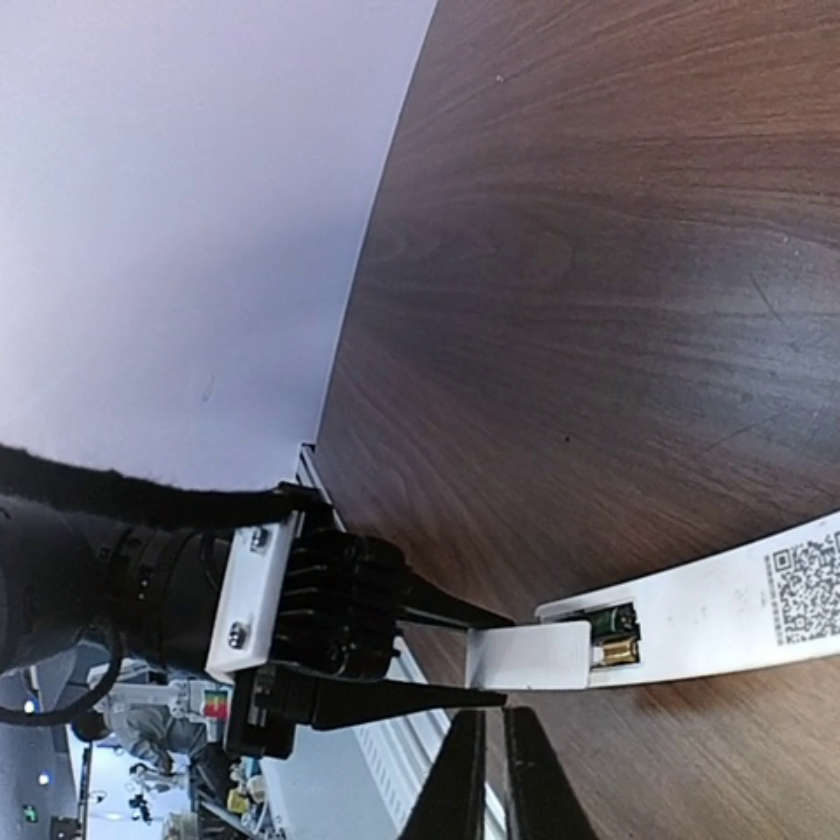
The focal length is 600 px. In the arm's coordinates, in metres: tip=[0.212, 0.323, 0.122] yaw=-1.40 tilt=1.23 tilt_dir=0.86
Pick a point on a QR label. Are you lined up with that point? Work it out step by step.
QR label: pixel (816, 581)
Going straight down, the gripper lands at: (827, 672)
Offset right in the picture ≈ 0.013 m
Offset up in the picture ≈ 0.026 m
Picture right, in the arm's axes = (cos(yaw), sin(yaw)) = (cos(-1.40), sin(-1.40)) = (0.170, -0.985)
Picture up, in the arm's axes = (-sin(yaw), cos(yaw)) = (0.985, 0.170)
Move = offset right × picture right + offset up × picture up = 0.013 × (0.170, -0.985) + 0.026 × (0.985, 0.170) = (0.028, -0.008) m
Target = tip + move = (0.212, 0.323) + (0.028, -0.008) = (0.240, 0.315) m
Distance to move = √(0.028² + (-0.008)²) = 0.029 m
Lined up (within 0.02 m)? 0.029 ≥ 0.02, so no
